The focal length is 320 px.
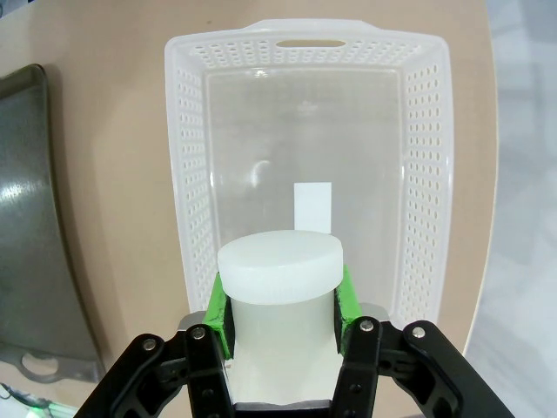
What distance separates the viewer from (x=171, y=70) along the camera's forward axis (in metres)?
0.201

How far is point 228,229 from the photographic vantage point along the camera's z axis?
0.302 m

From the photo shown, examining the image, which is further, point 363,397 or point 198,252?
point 198,252

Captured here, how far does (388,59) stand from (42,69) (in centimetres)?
33.5

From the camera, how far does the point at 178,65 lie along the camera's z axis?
206mm

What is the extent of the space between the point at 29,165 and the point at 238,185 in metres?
0.248

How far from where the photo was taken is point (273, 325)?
0.121 meters

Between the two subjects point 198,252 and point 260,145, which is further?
point 260,145

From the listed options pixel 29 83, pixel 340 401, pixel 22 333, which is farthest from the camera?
pixel 22 333

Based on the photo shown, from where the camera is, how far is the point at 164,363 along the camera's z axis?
9.6 centimetres

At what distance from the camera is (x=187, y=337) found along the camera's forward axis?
106 millimetres

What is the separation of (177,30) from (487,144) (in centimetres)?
34.3

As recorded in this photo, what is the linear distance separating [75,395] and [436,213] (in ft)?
1.777

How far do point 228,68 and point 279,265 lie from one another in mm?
214

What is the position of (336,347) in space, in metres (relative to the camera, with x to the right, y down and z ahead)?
(0.025, 0.058, 0.131)

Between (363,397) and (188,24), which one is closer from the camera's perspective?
(363,397)

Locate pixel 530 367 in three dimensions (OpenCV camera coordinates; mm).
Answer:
(903, 540, 773)

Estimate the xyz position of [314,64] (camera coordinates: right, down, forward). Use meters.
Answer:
(0.032, -0.139, 0.264)

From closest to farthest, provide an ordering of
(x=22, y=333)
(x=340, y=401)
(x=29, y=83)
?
(x=340, y=401) → (x=29, y=83) → (x=22, y=333)

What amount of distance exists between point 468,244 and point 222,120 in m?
0.295

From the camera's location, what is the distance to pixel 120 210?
296 mm

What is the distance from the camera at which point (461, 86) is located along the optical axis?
27.3cm

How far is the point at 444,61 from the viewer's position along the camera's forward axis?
0.647 feet
